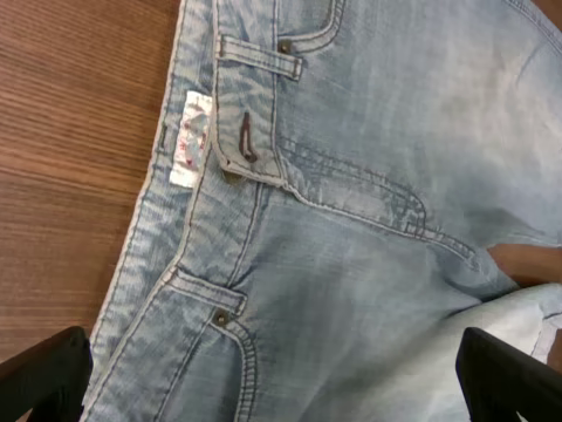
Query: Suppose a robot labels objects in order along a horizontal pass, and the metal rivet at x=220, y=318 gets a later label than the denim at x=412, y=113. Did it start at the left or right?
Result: Right
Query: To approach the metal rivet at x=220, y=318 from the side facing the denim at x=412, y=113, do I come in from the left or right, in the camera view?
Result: Right
